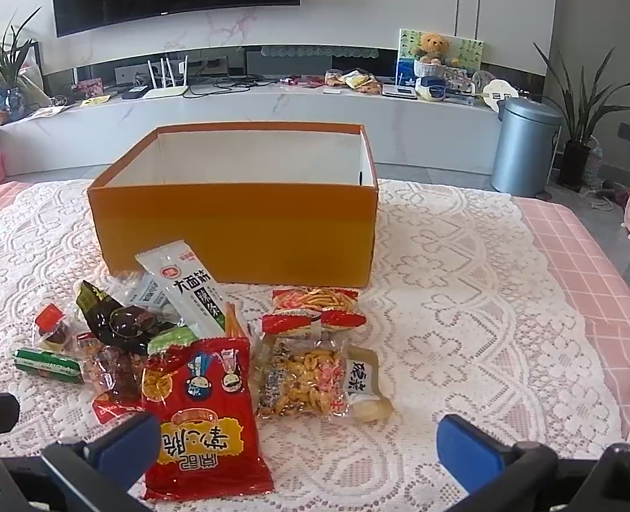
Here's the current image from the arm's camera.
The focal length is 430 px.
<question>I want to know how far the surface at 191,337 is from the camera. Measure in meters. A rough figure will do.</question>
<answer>Close to 0.33 meters.</answer>
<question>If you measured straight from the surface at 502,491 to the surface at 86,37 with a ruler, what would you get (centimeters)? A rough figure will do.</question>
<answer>Estimated: 237 centimeters.</answer>
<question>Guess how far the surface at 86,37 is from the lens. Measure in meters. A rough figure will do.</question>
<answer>Close to 1.75 meters.</answer>
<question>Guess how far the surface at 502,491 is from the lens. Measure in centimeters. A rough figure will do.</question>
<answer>Close to 7 centimeters.</answer>
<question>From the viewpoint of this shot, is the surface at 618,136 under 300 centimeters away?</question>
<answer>Yes.</answer>
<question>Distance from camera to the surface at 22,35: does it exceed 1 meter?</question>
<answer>Yes.</answer>
